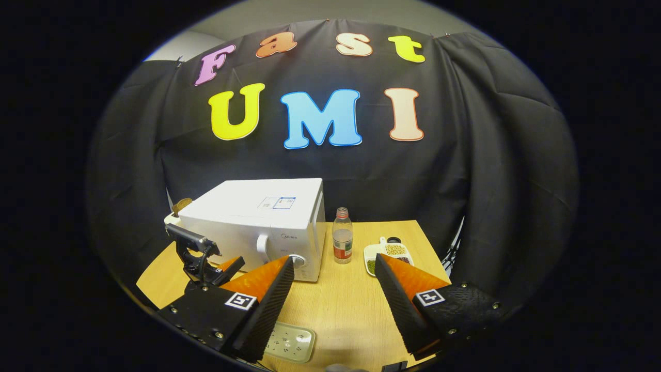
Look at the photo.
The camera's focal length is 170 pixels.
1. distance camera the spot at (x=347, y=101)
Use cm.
62.3 cm.
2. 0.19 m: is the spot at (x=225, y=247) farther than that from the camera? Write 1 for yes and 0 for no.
1
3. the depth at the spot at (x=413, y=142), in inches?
26.0 in.
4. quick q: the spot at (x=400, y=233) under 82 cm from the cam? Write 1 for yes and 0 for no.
1
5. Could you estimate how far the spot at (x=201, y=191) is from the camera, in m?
0.766 m.
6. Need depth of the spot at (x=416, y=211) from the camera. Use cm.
75.7 cm.
